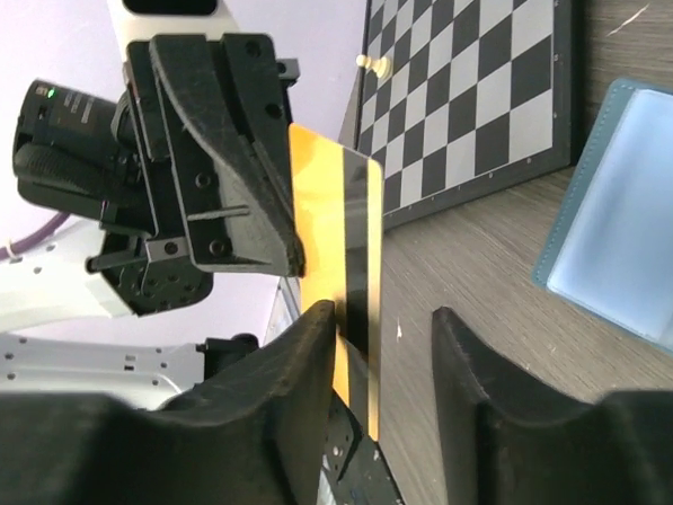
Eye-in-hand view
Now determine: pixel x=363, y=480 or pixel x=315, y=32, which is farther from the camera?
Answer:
pixel x=315, y=32
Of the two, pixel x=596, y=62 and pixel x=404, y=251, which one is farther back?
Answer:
pixel x=404, y=251
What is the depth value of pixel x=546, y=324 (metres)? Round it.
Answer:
approx. 0.27 m
